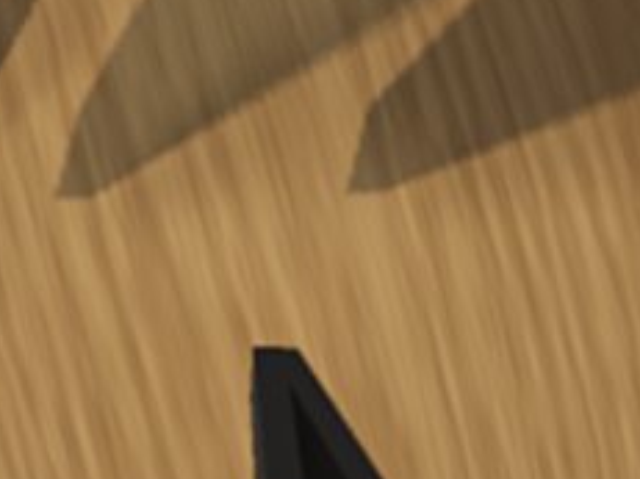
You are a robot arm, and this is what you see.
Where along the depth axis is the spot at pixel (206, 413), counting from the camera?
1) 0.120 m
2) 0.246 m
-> 1
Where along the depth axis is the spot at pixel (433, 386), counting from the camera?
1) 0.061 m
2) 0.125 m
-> 2
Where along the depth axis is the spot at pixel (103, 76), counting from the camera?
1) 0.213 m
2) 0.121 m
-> 2
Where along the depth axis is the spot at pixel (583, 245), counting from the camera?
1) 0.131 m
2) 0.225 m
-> 1
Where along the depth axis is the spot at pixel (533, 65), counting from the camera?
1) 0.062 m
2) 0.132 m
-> 2
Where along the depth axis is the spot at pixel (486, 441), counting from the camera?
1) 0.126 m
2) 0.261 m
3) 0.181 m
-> 1
